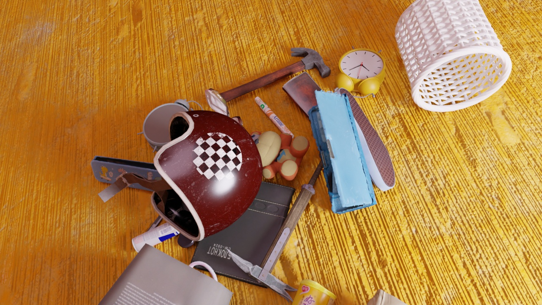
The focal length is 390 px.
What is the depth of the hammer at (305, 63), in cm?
96.9
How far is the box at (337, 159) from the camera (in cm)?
75.4
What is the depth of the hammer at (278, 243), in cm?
77.6
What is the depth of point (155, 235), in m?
0.788
